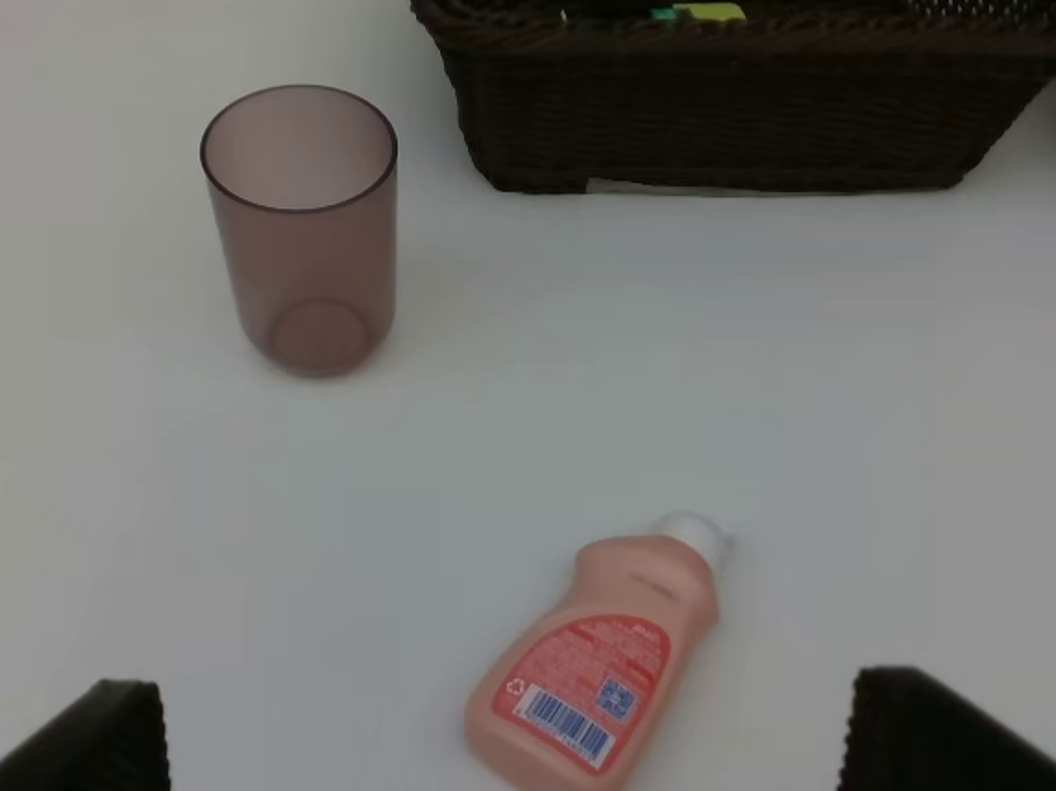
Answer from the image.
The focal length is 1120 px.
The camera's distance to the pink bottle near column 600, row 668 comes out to thirty-six centimetres.
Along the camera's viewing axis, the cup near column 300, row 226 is thirty-eight centimetres out.
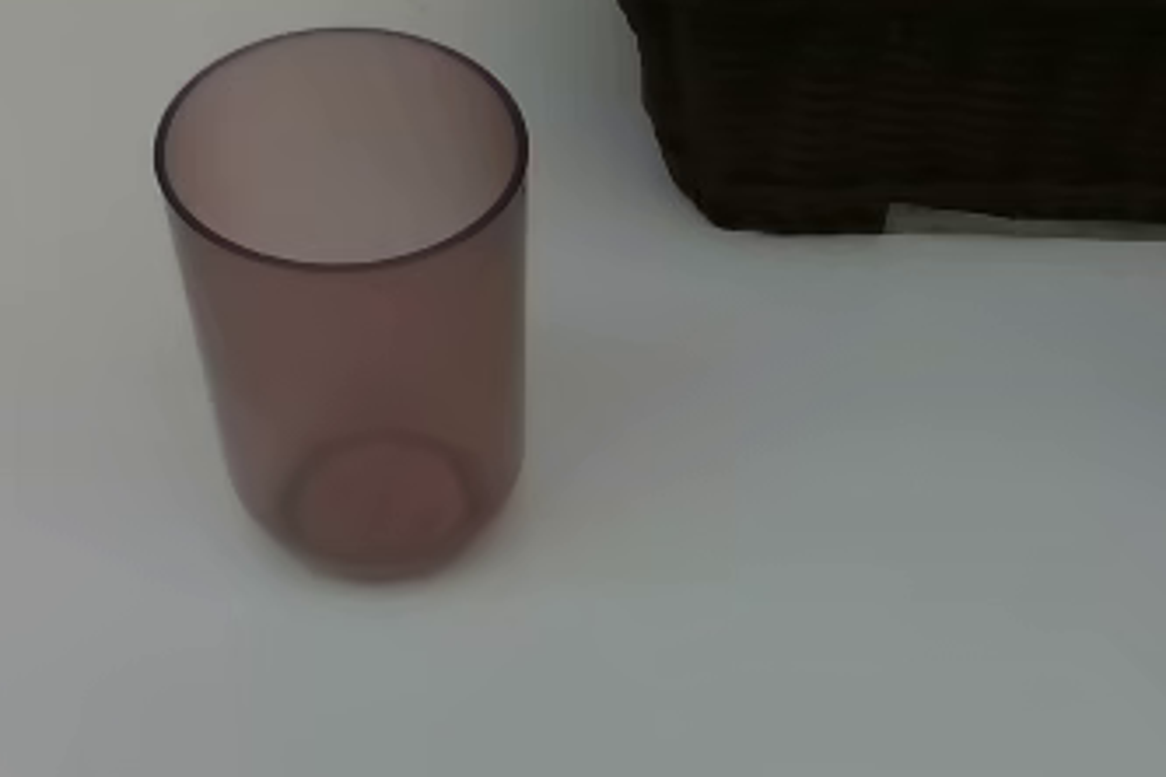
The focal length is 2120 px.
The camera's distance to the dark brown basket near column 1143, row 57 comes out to forty-eight centimetres.
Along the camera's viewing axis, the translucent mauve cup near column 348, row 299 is thirty-eight centimetres out.
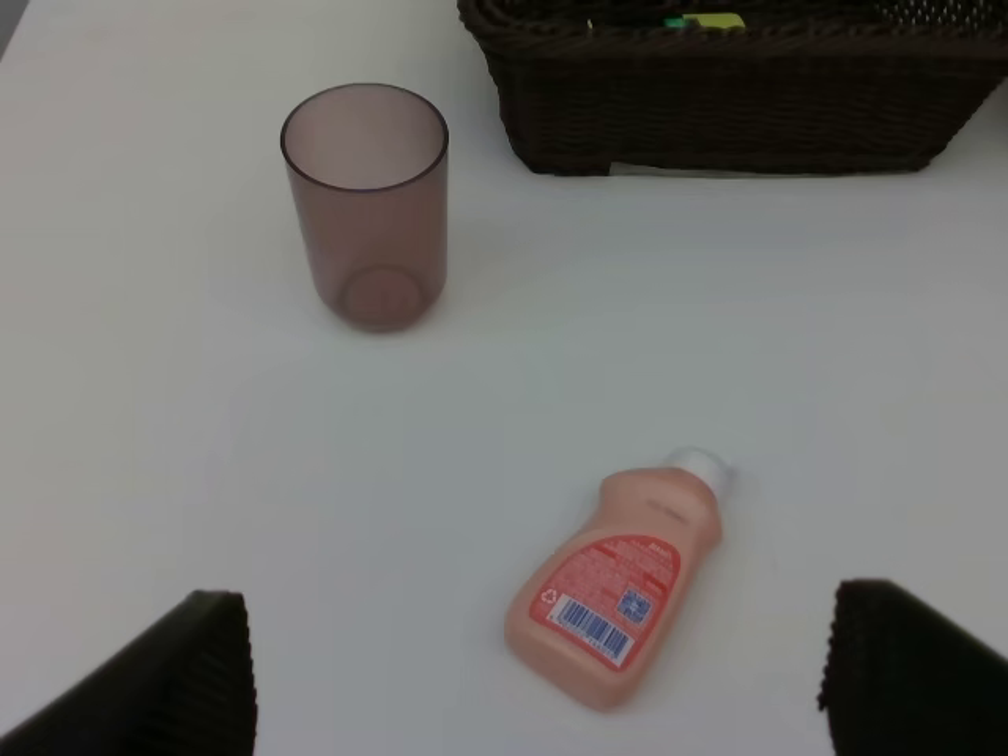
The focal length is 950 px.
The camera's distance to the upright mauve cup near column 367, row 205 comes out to thirty-eight centimetres.
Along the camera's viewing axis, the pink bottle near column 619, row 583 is thirty-six centimetres out.
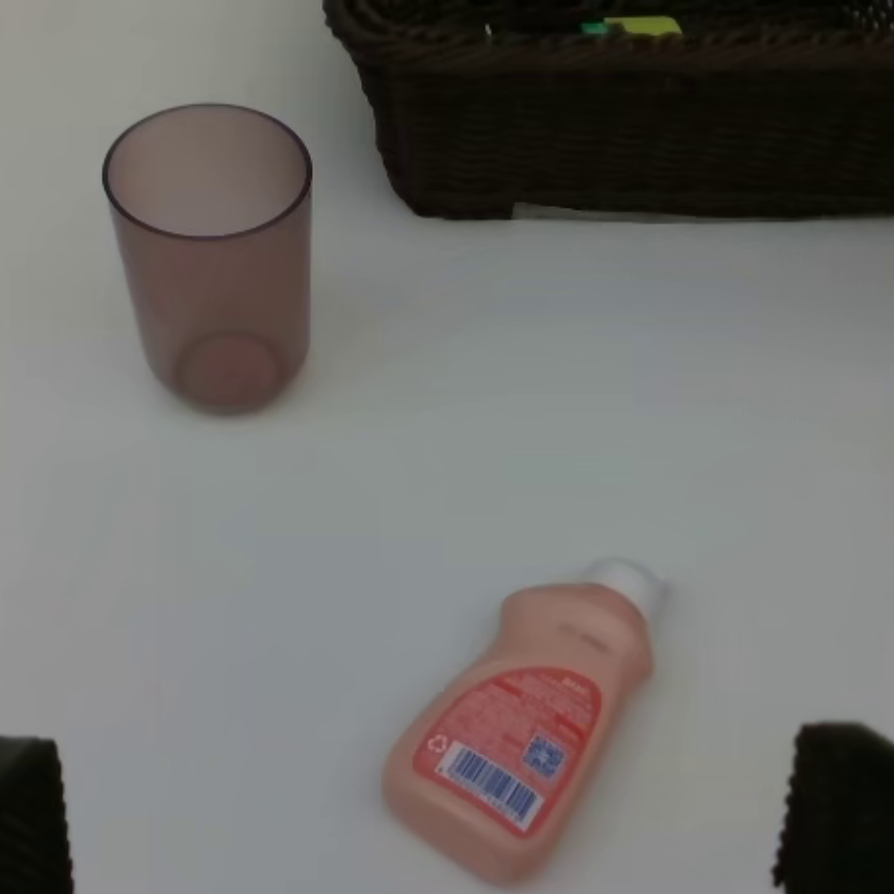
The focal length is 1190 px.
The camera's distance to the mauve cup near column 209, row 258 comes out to thirty-nine centimetres.
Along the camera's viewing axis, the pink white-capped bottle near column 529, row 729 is thirty-six centimetres out.
